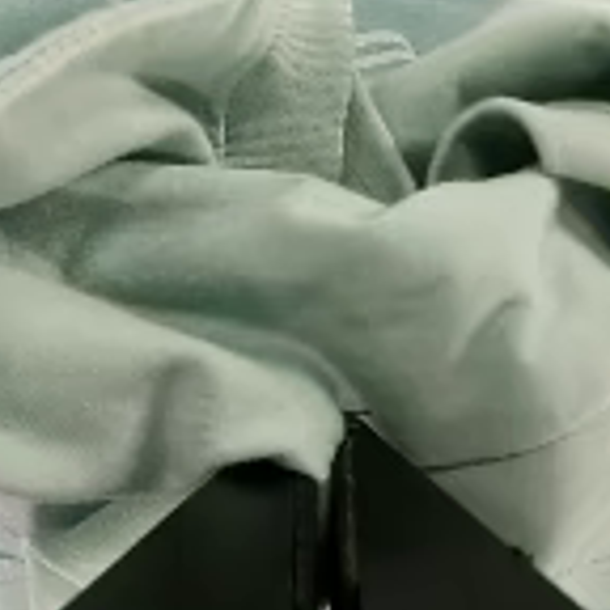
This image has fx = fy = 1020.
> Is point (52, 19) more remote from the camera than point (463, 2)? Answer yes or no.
No.
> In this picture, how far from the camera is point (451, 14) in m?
0.214
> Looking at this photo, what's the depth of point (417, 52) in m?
0.211
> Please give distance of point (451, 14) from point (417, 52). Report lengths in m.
0.012
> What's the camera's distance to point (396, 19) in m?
0.205
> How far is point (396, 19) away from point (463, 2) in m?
0.019
